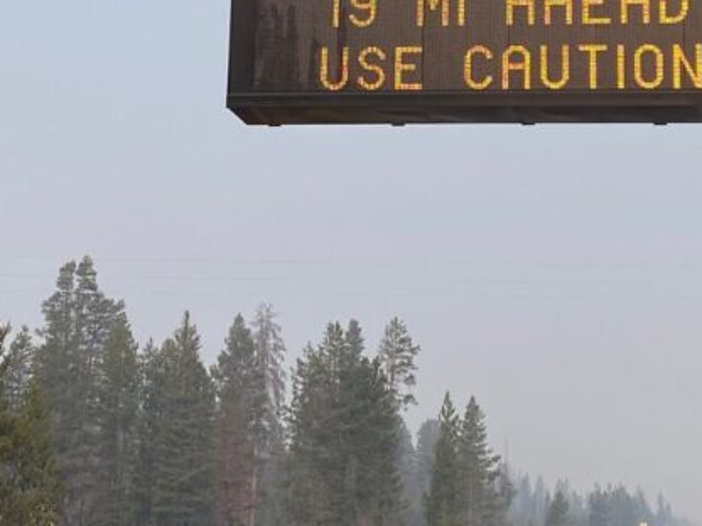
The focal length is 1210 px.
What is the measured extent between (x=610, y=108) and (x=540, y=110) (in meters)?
0.68

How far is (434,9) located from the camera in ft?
38.6

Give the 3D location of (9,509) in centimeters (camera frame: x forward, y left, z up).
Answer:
(4277, 1109, -807)

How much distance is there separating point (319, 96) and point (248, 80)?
0.80 meters

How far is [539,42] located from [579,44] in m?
0.40

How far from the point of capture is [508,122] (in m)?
12.0

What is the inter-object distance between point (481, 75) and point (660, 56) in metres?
1.73

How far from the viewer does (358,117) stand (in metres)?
12.1

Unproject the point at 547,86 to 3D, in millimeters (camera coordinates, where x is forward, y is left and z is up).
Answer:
(11350, -1872, 1688)

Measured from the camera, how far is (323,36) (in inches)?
474

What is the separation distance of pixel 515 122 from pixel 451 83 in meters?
0.91

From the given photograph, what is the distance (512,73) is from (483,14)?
2.21 feet

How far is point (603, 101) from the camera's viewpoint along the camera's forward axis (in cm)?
1126

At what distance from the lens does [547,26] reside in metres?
11.5

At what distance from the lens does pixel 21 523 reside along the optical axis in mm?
43845

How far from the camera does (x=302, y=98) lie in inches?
472

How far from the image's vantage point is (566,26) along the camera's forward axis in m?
11.4

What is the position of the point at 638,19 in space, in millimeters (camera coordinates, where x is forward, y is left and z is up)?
(11279, -2759, 2351)
